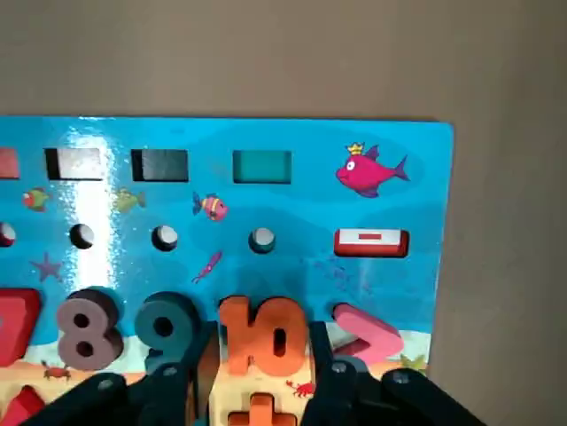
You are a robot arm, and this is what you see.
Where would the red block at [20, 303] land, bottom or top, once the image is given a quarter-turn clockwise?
top
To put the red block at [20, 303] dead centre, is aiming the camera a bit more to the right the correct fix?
no
